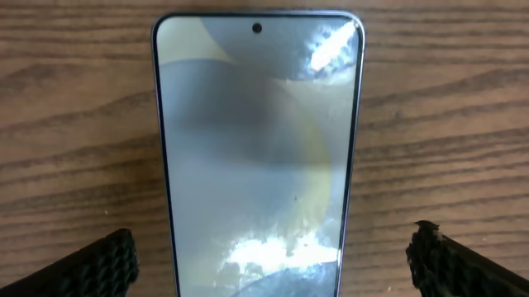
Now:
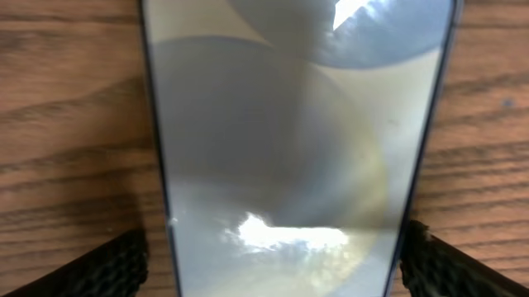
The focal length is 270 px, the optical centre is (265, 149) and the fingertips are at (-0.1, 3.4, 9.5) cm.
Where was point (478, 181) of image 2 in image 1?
[387, 173]
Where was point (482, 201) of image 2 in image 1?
[393, 190]
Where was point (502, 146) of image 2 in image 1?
[400, 146]
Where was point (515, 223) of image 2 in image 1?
[421, 209]
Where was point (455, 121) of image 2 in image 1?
[362, 127]
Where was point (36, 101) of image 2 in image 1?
[59, 112]
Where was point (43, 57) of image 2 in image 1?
[66, 82]
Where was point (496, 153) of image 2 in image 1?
[396, 152]
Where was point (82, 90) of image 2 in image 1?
[92, 104]
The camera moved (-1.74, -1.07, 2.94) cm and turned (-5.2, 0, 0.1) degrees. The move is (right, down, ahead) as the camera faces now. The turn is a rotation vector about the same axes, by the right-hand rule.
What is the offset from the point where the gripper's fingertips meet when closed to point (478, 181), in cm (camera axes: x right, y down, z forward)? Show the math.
In image 1: (387, 173)
Lens distortion: small
Without the rotation = (387, 173) rotated by (5.2, 0, -0.1) degrees = (387, 148)
Disparity in x = 387 - 478 = -91 px
Pixels from centre = 387 - 265 = 122 px
Depth = (focal length × move right - pixels from centre × move ahead) / disparity = (270 × (-1.74) - 122 × 2.94) / (-91) = (-469.8 - 358.68) / (-91) = -828.48 / (-91) = 9.1 cm
Right of the camera = (x - centre x) × depth / focal length = (478 - 265) × 9.1 / 270 = 7.2 cm
Down from the camera = (y - centre y) × depth / focal length = (181 - 149) × 9.1 / 270 = 1.1 cm
From the fingertips = (right, down, depth) - fingertips = (7.2, 1.1, 9.1) - (-0.1, 3.4, 9.5) = (7.3, -2.3, -0.4) cm
If I closed now, would that point be between the fingertips? no
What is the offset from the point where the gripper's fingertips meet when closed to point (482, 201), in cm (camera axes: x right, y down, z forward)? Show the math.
In image 1: (393, 190)
Lens distortion: small
Without the rotation = (393, 190) rotated by (5.2, 0, -0.1) degrees = (392, 165)
Disparity in x = 392 - 482 = -90 px
Pixels from centre = 392 - 265 = 127 px
Depth = (focal length × move right - pixels from centre × move ahead) / disparity = (270 × (-1.74) - 127 × 2.94) / (-90) = (-469.8 - 373.38) / (-90) = -843.18 / (-90) = 9.4 cm
Right of the camera ≈ 7.7 cm
Down from the camera ≈ 1.9 cm
From the fingertips = (right, down, depth) - fingertips = (7.7, 1.9, 9.4) - (-0.1, 3.4, 9.5) = (7.8, -1.5, -0.1) cm
If I closed now, would that point be between the fingertips? no
